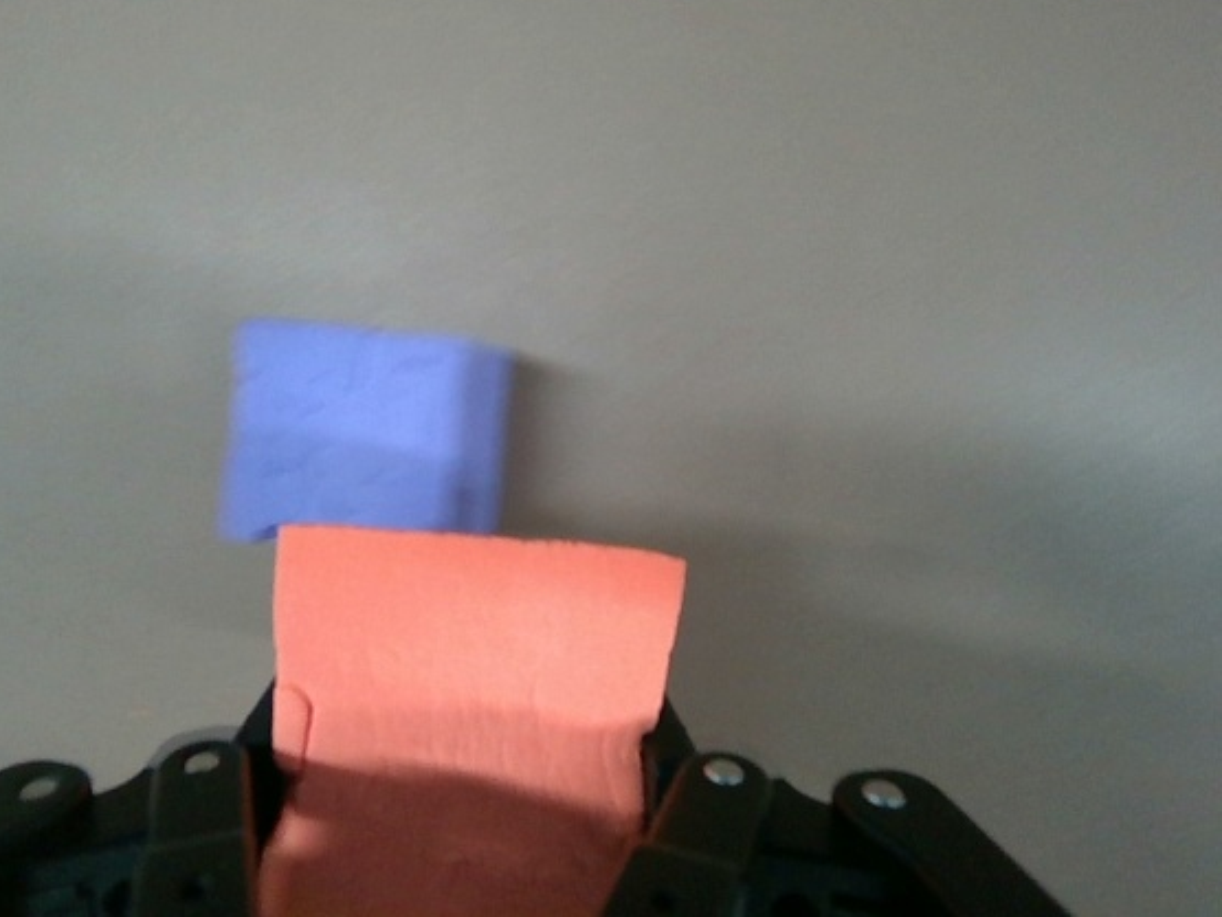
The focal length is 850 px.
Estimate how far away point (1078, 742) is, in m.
0.241
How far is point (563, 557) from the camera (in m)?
0.132
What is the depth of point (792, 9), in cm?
25.0
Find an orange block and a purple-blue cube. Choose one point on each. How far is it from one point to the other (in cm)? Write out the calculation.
Orange block: at (471, 680), depth ≈ 12.9 cm
Purple-blue cube: at (359, 427), depth ≈ 21.8 cm
Difference in the image plane ≈ 4.9 cm
Depth difference = 21.8 - 12.9 = 8.9 cm
Straight-line distance = sqrt(difference in the image plane^2 + depth difference^2) = sqrt(4.9^2 + 8.9^2) = 10.2 cm
